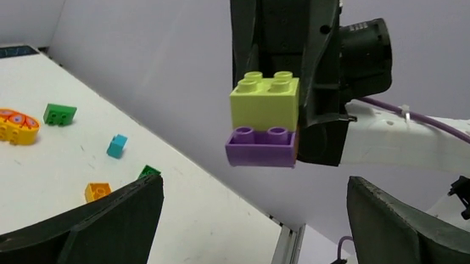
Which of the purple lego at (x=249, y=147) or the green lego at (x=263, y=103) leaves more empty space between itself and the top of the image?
the purple lego
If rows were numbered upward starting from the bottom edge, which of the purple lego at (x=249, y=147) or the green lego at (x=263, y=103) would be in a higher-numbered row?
the green lego
